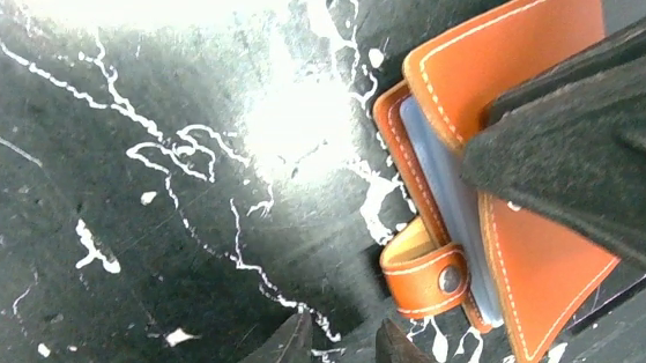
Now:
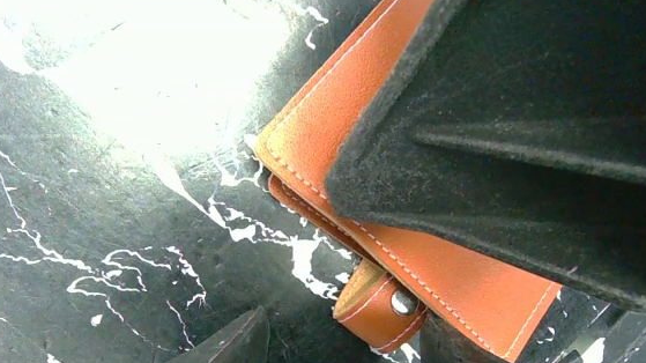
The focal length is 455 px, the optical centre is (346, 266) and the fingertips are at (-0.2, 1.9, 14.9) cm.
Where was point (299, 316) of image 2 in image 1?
[350, 254]
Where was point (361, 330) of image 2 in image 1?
[400, 288]
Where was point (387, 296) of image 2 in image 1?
[439, 268]
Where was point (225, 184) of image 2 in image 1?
[336, 93]
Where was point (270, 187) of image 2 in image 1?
[376, 114]
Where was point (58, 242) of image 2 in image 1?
[135, 92]
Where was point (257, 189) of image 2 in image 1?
[361, 110]
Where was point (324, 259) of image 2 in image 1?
[393, 205]
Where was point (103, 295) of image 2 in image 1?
[165, 171]
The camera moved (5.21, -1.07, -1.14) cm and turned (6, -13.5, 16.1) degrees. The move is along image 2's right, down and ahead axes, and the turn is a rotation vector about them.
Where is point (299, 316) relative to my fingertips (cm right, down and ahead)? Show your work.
Match in image 1: (350, 254)
Lens distortion: small
With the camera's turn undone = (350, 254) rotated by (-6, 13.5, -16.1) degrees = (461, 286)
Shift in x = 461 - 299 = 162 px
Pixels from centre = 461 - 346 = 115 px
Depth = (focal length * move right - pixels from centre * move ahead) / shift = (455 * 5.21 - 115 * (-1.14)) / 162 = (2370.55 - (-131.1)) / 162 = 2501.65 / 162 = 15.4 cm
Right of the camera = (x - centre x) * depth / focal length = (299 - 346) * 15.4 / 455 = -1.6 cm
Down from the camera = (y - centre y) * depth / focal length = (316 - 266) * 15.4 / 455 = 1.7 cm
Offset = (right, down, depth) - fingertips = (-1.6, 1.7, 15.4) - (-0.2, 1.9, 14.9) = (-1.4, -0.2, 0.5) cm
Between the fingers? yes
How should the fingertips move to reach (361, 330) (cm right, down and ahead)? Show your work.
Match in image 1: (400, 288)
Lens distortion: small
With the camera's turn undone = (400, 288) rotated by (-6, 13.5, -16.1) degrees = (525, 306)
Shift in x = 525 - 361 = 164 px
Pixels from centre = 525 - 346 = 179 px
Depth = (focal length * move right - pixels from centre * move ahead) / shift = (455 * 5.21 - 179 * (-1.14)) / 164 = (2370.55 - (-204.06)) / 164 = 2574.61 / 164 = 15.7 cm
Right of the camera = (x - centre x) * depth / focal length = (361 - 346) * 15.7 / 455 = 0.5 cm
Down from the camera = (y - centre y) * depth / focal length = (330 - 266) * 15.7 / 455 = 2.2 cm
Offset = (right, down, depth) - fingertips = (0.5, 2.2, 15.7) - (-0.2, 1.9, 14.9) = (0.7, 0.3, 0.8) cm
Between the fingers? yes
